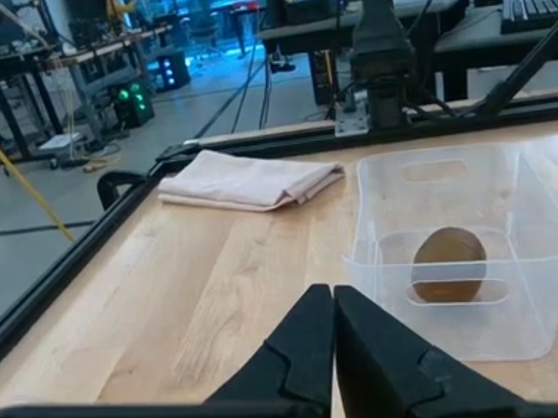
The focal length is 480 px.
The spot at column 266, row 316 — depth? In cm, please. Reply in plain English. The spot at column 266, row 316 lies at roughly 39.3 cm from the camera.
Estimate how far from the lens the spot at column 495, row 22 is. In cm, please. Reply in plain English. From the viewpoint of this photo, the spot at column 495, row 22 is 111.1 cm away.
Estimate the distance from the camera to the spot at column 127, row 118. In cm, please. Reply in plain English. From the viewpoint of this photo, the spot at column 127, row 118 is 446.9 cm away.
